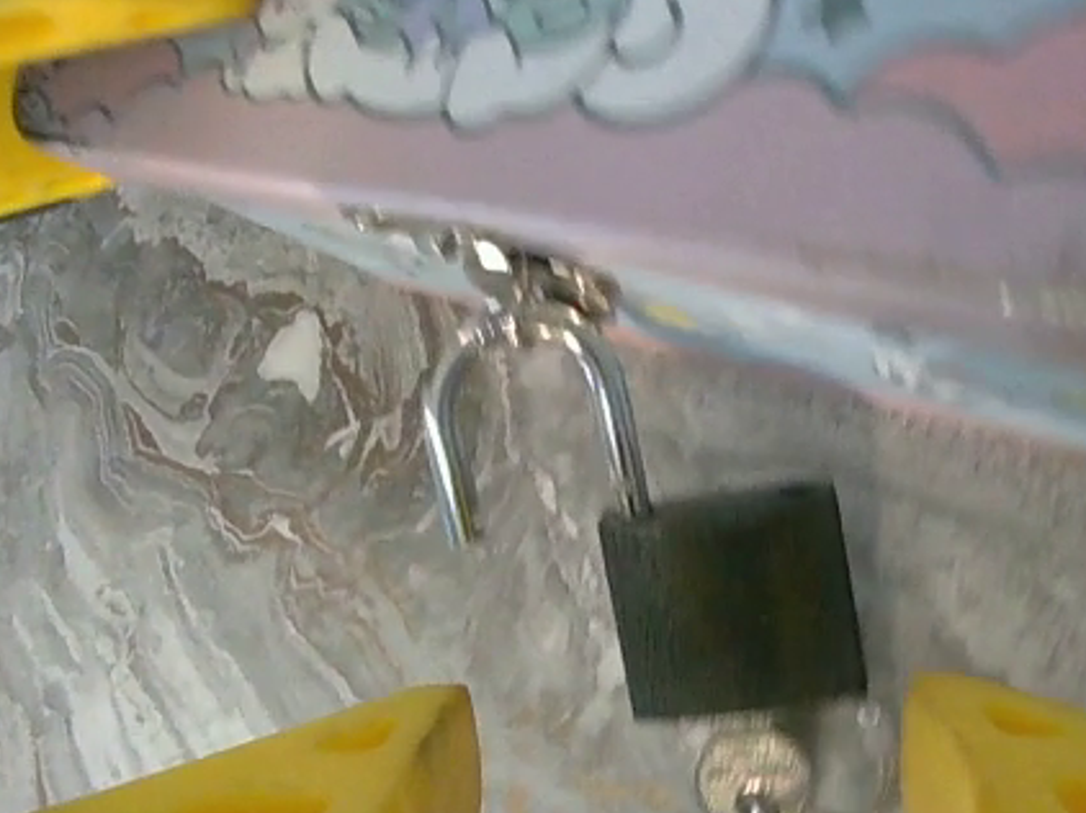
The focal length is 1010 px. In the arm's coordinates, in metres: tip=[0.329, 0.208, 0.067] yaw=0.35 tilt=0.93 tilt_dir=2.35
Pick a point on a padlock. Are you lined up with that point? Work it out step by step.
Padlock: at (732, 590)
Where the gripper would land if lowered vertically: (837, 729)
Offset right in the picture ≈ -0.009 m
Offset up in the picture ≈ 0.017 m
Picture right, in the arm's axes = (cos(yaw), sin(yaw)) = (cos(0.35), sin(0.35)) = (0.939, 0.343)
Picture up, in the arm's axes = (-sin(yaw), cos(yaw)) = (-0.343, 0.939)
Move = offset right * picture right + offset up * picture up = -0.009 * (0.939, 0.343) + 0.017 * (-0.343, 0.939) = (-0.014, 0.013) m
New position = tip + move = (0.329, 0.208) + (-0.014, 0.013) = (0.315, 0.221) m
Length of the move = sqrt((-0.014)^2 + 0.013^2) = 0.019 m
Lined up (within 0.02 m)? 0.019 < 0.02, so yes
